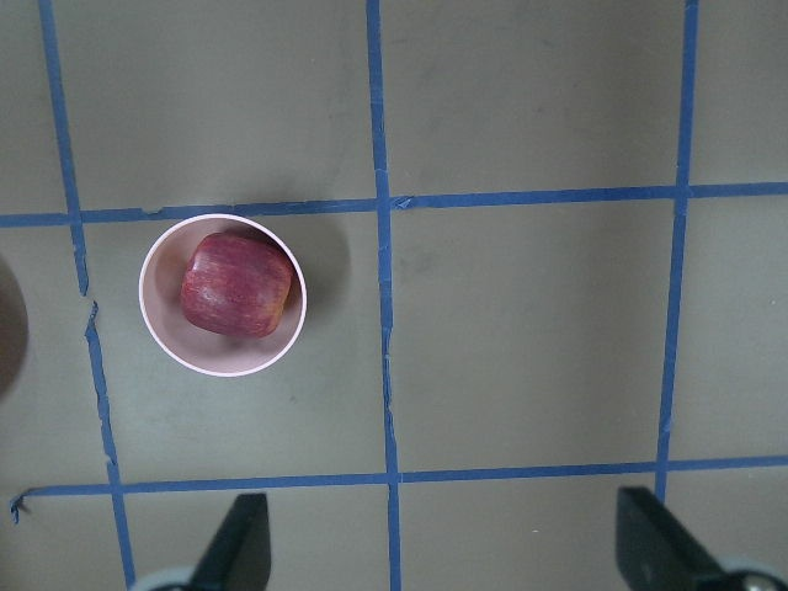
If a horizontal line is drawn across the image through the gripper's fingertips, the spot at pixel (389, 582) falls below it.
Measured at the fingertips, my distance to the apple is 0.277m.
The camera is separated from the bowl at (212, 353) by 0.433m.
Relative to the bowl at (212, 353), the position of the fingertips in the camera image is lower.
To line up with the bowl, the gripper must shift left.
